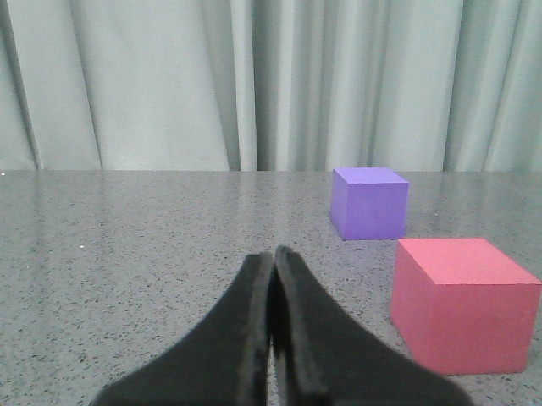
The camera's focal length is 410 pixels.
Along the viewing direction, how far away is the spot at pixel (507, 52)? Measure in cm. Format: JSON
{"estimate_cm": 64.7}
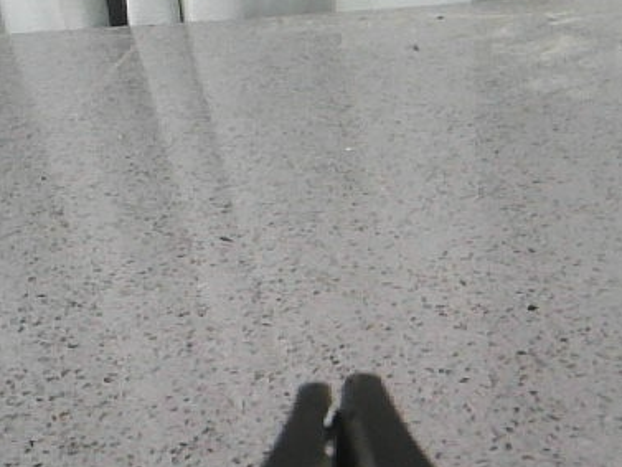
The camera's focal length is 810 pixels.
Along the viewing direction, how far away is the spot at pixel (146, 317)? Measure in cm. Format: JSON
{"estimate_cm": 28.6}
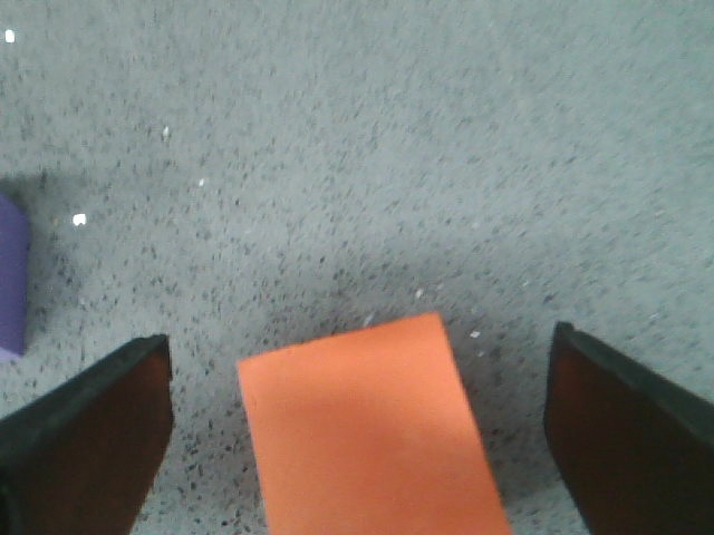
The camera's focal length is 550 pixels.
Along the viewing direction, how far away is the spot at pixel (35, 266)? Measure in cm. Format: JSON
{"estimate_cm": 22.1}
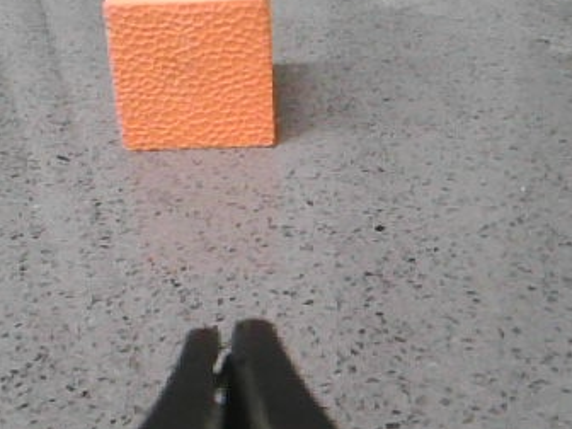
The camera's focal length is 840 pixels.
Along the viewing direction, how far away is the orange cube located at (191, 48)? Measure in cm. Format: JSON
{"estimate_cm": 29.6}
